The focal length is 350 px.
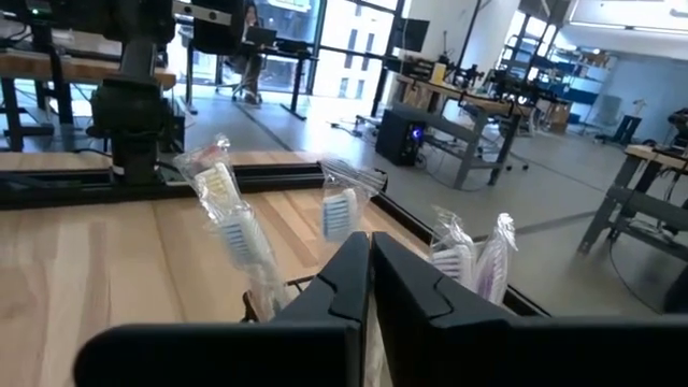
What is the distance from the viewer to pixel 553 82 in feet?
16.543

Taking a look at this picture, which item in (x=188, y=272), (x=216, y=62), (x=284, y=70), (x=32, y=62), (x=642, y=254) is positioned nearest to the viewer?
(x=188, y=272)

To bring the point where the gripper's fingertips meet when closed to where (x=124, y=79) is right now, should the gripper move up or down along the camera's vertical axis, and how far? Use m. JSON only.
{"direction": "up", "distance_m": 0.153}

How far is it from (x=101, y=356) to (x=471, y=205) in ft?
9.956

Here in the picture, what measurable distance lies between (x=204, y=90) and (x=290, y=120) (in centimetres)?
113.7

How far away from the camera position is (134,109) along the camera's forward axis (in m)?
0.429

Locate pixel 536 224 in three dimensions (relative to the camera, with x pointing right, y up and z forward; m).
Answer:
(1.590, -0.281, 2.829)

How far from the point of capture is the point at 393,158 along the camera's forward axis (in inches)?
135.43

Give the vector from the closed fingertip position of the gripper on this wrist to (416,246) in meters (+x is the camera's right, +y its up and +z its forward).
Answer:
(0.100, -0.066, 0.410)

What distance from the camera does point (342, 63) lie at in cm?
507.7

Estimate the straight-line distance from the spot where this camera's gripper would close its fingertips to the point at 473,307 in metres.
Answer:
0.049

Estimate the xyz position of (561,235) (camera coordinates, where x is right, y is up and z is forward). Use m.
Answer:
(1.722, -0.363, 2.714)

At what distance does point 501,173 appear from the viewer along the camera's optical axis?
3881mm

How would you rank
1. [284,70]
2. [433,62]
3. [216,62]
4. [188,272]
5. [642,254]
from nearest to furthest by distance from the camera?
[188,272] → [642,254] → [433,62] → [216,62] → [284,70]

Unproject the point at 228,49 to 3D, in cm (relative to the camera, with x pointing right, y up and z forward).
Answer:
(-10.5, 12.9, 32.0)

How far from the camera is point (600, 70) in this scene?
16.077 feet

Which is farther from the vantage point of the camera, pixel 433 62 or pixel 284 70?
pixel 284 70

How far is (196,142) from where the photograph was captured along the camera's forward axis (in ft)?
9.342

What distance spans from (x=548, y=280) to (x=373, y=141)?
92.01 inches

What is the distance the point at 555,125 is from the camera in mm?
5257

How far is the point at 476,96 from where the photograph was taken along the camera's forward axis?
313.2 cm

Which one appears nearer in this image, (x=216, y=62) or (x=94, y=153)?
(x=94, y=153)

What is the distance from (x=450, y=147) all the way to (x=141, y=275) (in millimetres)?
3360

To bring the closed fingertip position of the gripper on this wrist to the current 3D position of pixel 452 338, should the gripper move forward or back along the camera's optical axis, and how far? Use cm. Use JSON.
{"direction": "back", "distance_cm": 6.0}

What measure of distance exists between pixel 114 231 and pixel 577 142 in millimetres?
6294

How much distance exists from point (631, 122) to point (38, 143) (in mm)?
6441

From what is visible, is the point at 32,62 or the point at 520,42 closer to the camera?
the point at 32,62
